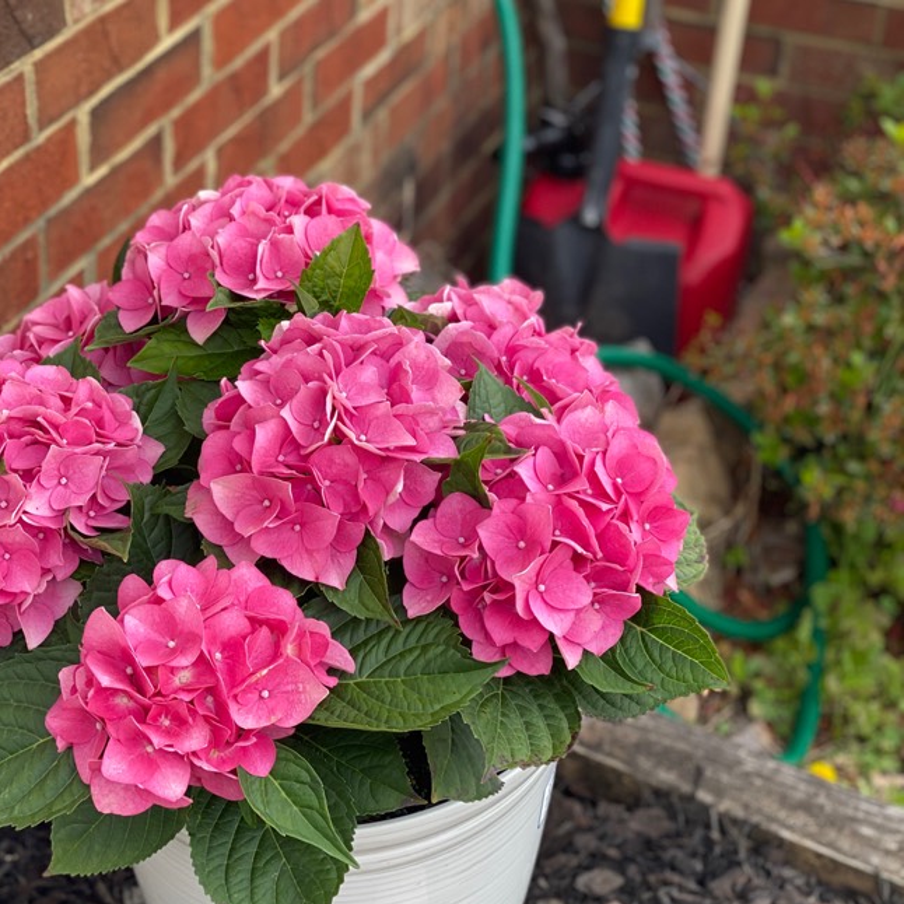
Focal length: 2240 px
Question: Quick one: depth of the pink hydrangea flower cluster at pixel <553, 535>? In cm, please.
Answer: Roughly 134.9 cm.

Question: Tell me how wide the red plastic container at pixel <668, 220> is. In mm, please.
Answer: It's about 237 mm across.

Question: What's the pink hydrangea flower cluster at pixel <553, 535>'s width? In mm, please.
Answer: Something like 165 mm.

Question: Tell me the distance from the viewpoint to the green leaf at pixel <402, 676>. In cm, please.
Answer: It's roughly 135.7 cm from the lens.

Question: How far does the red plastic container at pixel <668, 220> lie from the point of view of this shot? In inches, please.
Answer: Maybe 94.9 in.

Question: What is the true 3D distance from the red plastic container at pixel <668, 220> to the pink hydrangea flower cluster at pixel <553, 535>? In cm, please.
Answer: Looks like 113.2 cm.

